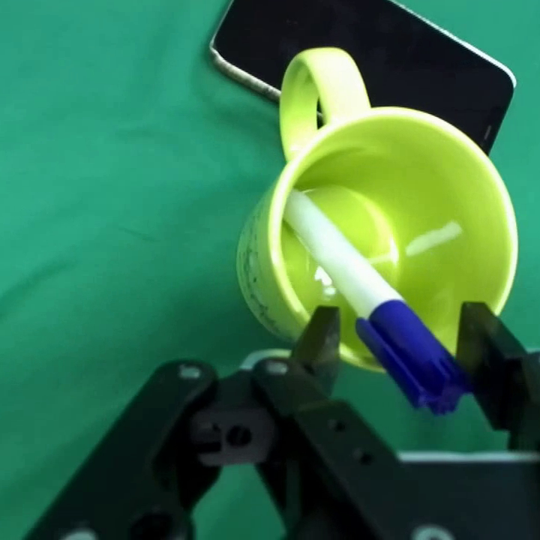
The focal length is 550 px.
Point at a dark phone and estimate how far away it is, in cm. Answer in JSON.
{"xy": [418, 68], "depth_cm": 27.7}
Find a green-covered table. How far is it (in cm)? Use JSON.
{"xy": [7, 188], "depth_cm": 23.7}
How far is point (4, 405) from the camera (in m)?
0.232
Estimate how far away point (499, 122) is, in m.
0.285
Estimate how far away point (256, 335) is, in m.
0.256
